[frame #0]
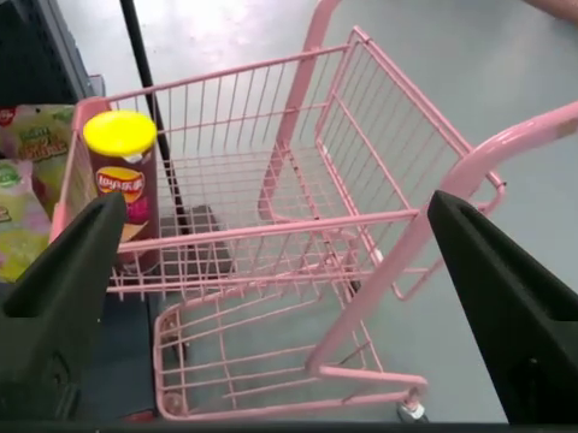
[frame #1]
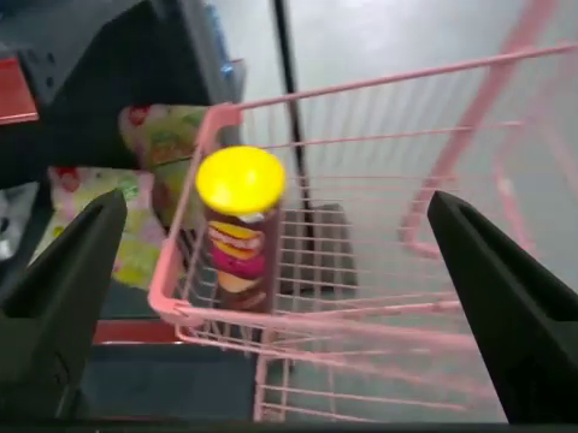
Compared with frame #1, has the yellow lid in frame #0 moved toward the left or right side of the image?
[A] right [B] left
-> B
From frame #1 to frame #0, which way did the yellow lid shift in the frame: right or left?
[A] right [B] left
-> B
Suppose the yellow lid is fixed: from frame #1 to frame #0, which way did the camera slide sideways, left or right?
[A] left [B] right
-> B
